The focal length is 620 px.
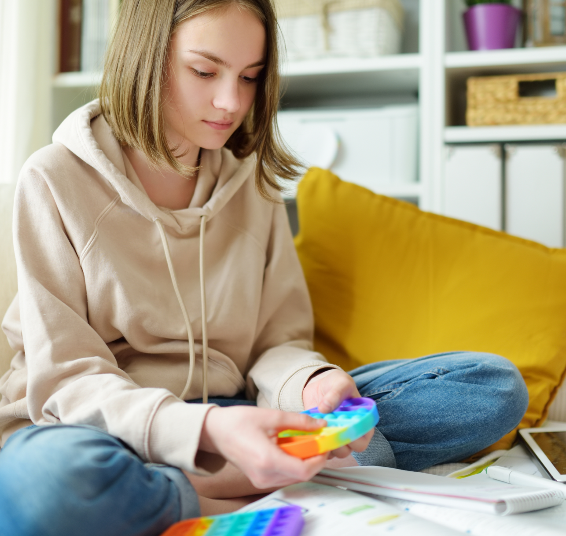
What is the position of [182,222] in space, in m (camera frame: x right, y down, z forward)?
(-0.14, -0.06, 0.88)

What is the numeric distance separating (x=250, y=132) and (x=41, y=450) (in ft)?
2.00

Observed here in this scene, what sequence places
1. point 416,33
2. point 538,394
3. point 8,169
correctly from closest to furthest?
point 538,394, point 8,169, point 416,33

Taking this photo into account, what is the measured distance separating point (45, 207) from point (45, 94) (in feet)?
2.72

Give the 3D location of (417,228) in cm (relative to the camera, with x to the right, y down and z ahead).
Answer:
(24, -7, 110)

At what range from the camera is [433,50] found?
1.38 meters

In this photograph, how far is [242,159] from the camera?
1004 mm

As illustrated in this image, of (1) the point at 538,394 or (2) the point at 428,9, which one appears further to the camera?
(2) the point at 428,9

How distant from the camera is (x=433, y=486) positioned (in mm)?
612

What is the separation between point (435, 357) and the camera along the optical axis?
0.88 m

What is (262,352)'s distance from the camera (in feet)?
3.19

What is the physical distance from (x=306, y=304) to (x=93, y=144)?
0.41 m

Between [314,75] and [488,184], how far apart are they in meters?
0.48

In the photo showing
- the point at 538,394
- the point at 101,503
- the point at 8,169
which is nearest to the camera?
the point at 101,503

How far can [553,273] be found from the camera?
3.37 ft

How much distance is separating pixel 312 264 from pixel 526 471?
504 millimetres

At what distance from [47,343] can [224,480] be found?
0.25 meters

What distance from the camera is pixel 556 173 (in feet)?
4.33

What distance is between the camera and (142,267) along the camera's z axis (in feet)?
2.77

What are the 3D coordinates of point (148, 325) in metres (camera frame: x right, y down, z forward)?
(-0.18, 0.07, 0.81)

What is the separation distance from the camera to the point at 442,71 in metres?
1.38

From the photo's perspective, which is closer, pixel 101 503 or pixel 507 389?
pixel 101 503

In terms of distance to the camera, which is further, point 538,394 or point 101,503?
point 538,394
